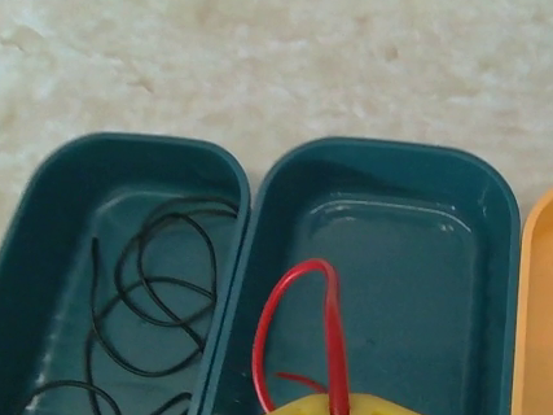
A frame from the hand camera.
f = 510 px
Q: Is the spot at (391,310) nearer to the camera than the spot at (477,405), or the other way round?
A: The spot at (477,405).
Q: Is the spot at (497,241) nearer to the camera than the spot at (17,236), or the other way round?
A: The spot at (497,241).
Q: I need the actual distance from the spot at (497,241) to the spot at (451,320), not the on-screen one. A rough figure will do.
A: 6cm.
